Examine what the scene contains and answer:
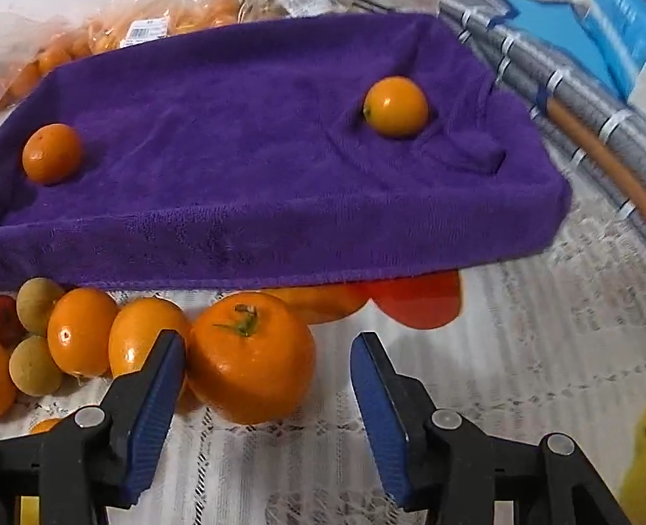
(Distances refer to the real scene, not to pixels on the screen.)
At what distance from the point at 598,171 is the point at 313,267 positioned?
0.167 meters

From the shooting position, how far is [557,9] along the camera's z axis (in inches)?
10.27

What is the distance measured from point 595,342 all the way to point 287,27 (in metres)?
0.282

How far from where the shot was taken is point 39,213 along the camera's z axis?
19.7cm

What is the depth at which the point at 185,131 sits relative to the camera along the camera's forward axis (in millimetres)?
232

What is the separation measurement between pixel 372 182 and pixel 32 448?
173 mm

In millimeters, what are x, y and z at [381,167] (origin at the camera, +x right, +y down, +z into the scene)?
(30, -47, 195)

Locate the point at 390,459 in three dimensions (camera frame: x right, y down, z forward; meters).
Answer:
(0.014, 0.039, 0.073)

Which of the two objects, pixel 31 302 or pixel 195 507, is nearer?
pixel 195 507

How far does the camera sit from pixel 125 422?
7.1 centimetres

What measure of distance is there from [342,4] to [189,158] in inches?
8.12

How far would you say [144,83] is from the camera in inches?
10.80

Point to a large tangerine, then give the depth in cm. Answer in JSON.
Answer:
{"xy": [252, 363], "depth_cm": 10.1}

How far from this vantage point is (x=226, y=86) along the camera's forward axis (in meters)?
0.263

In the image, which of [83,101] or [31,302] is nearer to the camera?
[31,302]

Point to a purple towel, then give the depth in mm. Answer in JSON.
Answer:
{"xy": [247, 160], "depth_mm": 208}

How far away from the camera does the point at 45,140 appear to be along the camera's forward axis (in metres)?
0.195

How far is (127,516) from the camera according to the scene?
0.107 m

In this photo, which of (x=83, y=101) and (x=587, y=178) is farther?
(x=83, y=101)
